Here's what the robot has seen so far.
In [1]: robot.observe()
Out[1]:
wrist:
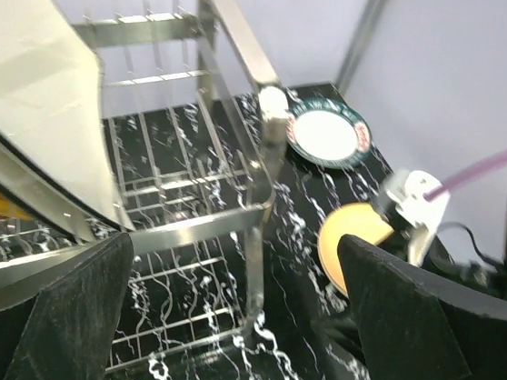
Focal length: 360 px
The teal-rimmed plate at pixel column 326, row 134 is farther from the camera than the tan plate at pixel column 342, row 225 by 14.8 centimetres.
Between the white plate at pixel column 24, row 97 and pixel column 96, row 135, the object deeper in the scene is pixel column 96, row 135.
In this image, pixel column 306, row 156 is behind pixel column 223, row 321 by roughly 19.2 centimetres.
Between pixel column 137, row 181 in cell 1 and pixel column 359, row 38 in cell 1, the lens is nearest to pixel column 137, row 181 in cell 1.
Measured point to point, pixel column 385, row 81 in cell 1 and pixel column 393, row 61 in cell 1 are 4.9 centimetres apart.
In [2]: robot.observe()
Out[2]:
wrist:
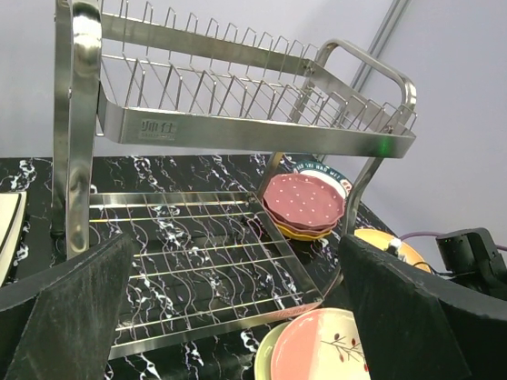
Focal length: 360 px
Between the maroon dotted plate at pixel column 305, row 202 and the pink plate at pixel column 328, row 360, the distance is 37.4 centimetres.
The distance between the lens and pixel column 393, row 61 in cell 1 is 75.4 centimetres.
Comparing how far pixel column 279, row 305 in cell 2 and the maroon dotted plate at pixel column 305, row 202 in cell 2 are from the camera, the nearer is pixel column 279, row 305 in cell 2.
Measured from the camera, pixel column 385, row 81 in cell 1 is 78.9 centimetres away.
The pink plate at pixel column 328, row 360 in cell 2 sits 56.8 centimetres from the camera.
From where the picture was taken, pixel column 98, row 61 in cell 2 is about 26.9 centimetres away.
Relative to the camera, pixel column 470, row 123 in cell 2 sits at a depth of 83.6 centimetres.
